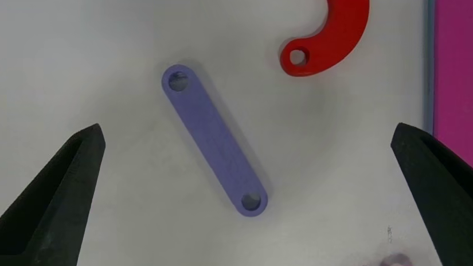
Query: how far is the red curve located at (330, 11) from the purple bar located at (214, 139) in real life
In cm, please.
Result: about 8.8 cm
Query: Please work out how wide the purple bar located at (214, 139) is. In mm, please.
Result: about 19 mm
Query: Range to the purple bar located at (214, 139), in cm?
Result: about 18.8 cm
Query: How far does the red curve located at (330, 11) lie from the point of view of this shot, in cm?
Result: about 18.8 cm
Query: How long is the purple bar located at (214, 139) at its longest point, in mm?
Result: about 88 mm
